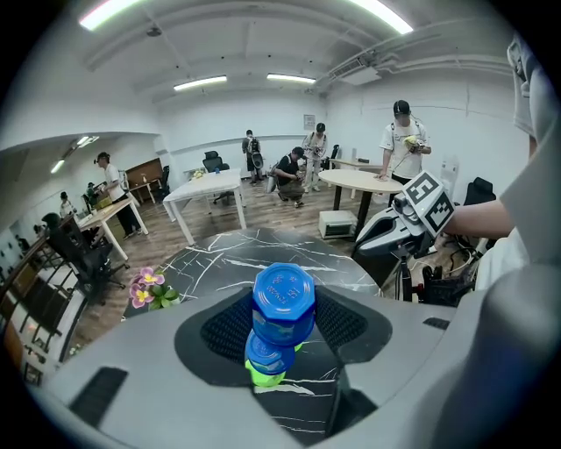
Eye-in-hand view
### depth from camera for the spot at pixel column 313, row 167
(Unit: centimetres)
Its depth is about 301.2 centimetres.

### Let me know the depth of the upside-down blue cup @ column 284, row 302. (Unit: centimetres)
Roughly 8.2 centimetres from the viewpoint.

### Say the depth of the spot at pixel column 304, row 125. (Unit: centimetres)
Depth: 393.2 centimetres.

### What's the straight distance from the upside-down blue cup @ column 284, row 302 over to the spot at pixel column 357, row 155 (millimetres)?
They're about 4227 millimetres apart.

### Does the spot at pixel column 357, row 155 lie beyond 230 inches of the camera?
Nope

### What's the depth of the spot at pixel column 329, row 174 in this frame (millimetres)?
It's 1432 millimetres away.

